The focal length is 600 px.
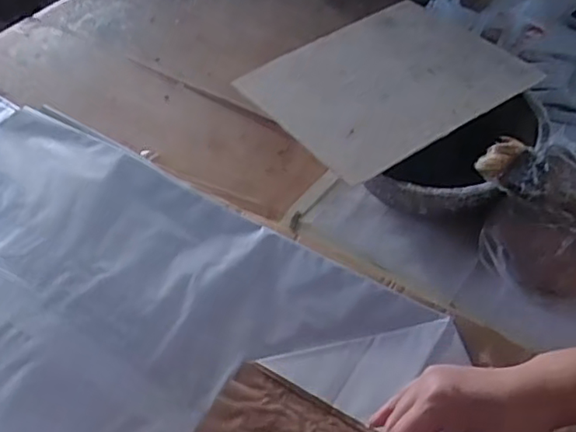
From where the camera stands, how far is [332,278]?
0.595 metres

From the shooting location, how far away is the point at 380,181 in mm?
606

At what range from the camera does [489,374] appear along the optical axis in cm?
41.6

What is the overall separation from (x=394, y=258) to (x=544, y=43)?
0.390m

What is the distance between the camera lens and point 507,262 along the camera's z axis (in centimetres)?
56.5

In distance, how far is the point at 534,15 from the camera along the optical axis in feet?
2.611

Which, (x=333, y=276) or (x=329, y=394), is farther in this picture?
(x=333, y=276)

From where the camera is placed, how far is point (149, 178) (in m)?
0.689

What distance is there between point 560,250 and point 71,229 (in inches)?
18.91

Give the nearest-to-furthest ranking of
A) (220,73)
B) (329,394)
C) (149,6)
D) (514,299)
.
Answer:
1. (329,394)
2. (514,299)
3. (220,73)
4. (149,6)

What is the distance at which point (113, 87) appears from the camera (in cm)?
91.5

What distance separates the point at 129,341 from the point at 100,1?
0.790 m

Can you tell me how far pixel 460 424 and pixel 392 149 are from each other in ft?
0.977

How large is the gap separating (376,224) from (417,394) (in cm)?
26.4

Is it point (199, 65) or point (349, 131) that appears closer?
point (349, 131)

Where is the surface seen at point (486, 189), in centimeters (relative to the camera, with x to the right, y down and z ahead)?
(18.9, -2.6, 56.7)

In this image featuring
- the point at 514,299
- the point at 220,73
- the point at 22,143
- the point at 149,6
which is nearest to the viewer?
the point at 514,299

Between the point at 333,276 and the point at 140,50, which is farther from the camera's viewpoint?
the point at 140,50

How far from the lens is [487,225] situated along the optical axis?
0.562 meters

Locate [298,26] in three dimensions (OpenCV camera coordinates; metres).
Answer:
(0.016, -0.298, 0.950)

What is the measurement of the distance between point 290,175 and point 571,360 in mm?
397

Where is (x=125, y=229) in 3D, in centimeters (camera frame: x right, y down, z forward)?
(-16.9, 1.4, 63.9)

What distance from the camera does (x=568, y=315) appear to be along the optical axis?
540 millimetres
